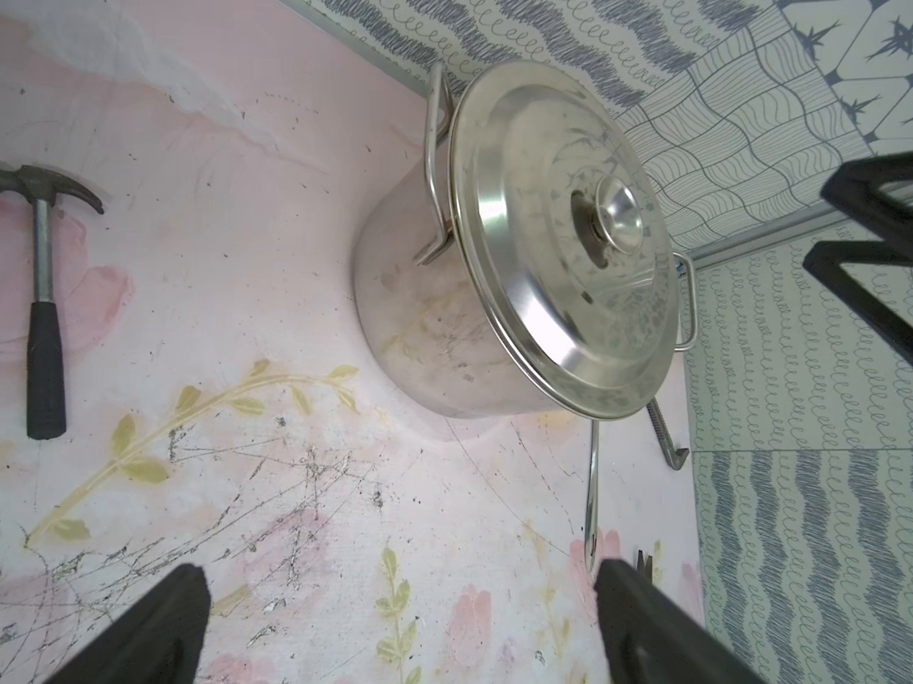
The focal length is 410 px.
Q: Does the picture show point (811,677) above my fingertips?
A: no
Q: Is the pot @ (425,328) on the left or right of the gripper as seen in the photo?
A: right
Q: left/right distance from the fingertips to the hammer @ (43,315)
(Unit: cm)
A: left 22.8cm
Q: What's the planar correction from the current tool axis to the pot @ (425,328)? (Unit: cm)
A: right 1.9cm, then down 3.6cm
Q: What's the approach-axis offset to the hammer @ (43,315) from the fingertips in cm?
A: 18.1cm
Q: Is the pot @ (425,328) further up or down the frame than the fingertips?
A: up
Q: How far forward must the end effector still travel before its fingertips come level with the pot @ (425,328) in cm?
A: 22.5cm
